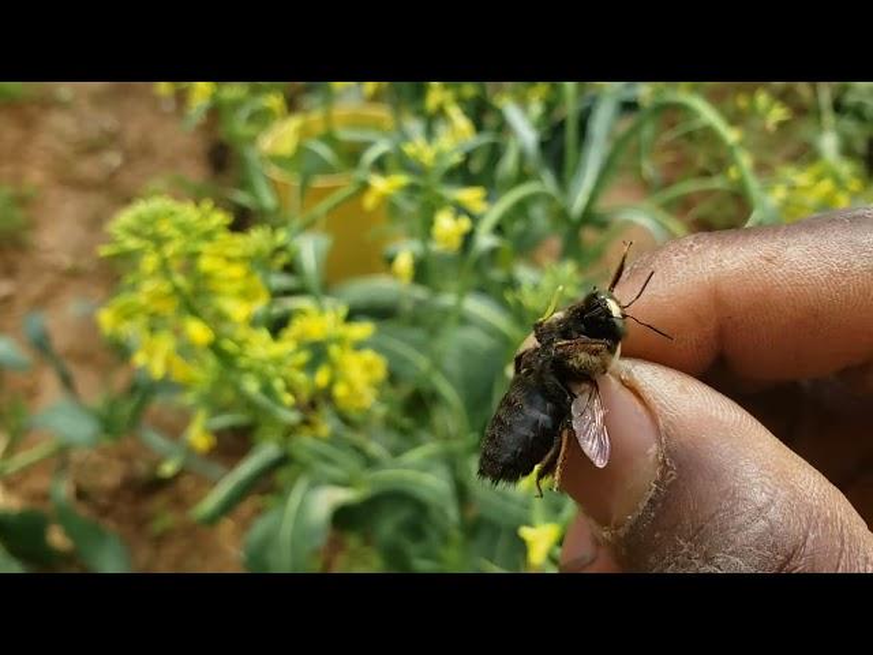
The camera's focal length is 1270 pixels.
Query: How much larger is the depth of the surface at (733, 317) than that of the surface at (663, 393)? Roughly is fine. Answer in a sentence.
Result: The surface at (733, 317) sits deeper in the scene than the surface at (663, 393), by 5 centimetres.
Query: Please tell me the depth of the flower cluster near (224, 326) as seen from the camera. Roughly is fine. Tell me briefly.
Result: The depth at the flower cluster near (224, 326) is 42 centimetres.
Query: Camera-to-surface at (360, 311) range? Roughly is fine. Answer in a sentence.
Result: The photo places the surface at (360, 311) at a depth of 59 centimetres.
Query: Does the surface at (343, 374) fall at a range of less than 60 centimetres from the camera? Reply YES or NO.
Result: YES.
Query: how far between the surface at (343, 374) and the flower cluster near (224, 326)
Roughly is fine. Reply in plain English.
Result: Straight-line distance, the surface at (343, 374) to the flower cluster near (224, 326): 5 centimetres.
